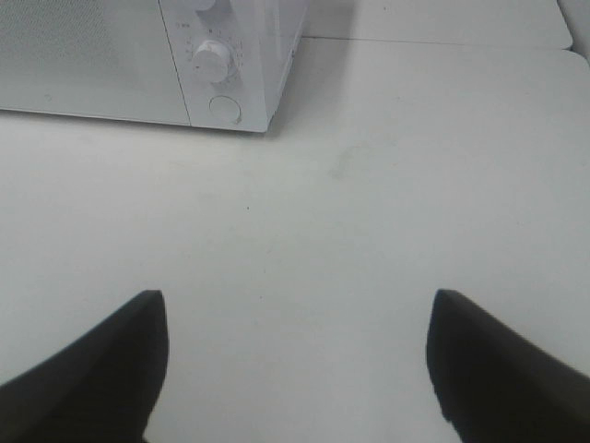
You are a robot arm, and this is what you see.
- how far and which way, in camera directions (left/right, up/down, forward/back), is the round button seen at (223, 110) from the white microwave seen at (263, 55)?
A) right by 4.8 centimeters / up by 4.5 centimeters / forward by 4.8 centimeters
B) left by 4.8 centimeters / down by 4.5 centimeters / forward by 4.8 centimeters
C) left by 4.8 centimeters / up by 4.5 centimeters / forward by 4.8 centimeters
D) right by 4.8 centimeters / down by 4.5 centimeters / forward by 4.8 centimeters
- B
- Does the dial seen at (213, 60) lie more than 21 centimeters away from the gripper's fingertips in a direct line?
A) Yes
B) No
- A
